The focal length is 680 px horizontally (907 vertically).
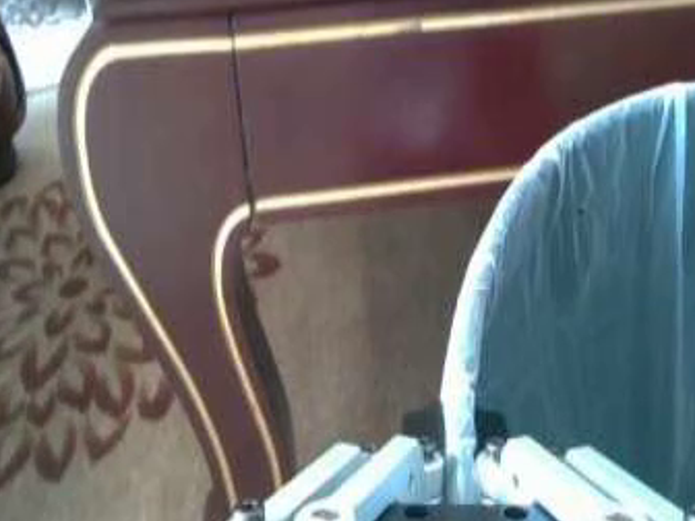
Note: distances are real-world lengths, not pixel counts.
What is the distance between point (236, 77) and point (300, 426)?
0.435 meters

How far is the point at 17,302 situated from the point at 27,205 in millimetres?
227

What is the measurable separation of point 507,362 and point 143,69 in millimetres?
338

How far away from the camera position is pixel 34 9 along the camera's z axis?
192.8 cm

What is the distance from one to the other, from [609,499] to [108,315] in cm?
96.6

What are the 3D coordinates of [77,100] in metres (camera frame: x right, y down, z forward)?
(-0.182, -0.083, 0.474)

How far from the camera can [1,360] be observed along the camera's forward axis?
966 mm

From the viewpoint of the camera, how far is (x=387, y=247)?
1.068 meters

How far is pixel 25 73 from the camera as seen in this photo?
1616 mm

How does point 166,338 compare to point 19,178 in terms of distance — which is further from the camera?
point 19,178

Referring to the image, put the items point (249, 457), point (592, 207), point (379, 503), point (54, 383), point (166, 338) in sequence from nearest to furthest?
point (379, 503), point (592, 207), point (166, 338), point (249, 457), point (54, 383)

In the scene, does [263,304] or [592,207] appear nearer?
[592,207]

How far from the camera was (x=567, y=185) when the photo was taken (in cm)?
21.3

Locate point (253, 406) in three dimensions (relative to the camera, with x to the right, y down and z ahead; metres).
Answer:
(-0.078, 0.091, 0.588)

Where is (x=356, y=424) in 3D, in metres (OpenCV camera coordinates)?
(0.013, 0.147, 0.825)

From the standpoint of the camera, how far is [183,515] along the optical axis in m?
0.763

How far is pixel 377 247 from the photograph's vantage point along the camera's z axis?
1070mm

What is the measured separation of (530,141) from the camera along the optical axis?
1.621 feet

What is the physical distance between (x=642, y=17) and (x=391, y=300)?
56.0cm

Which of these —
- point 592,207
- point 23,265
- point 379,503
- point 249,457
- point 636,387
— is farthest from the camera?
point 23,265

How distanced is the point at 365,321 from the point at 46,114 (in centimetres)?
88.4

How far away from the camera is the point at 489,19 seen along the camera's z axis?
0.460 m

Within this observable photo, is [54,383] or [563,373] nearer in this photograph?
[563,373]
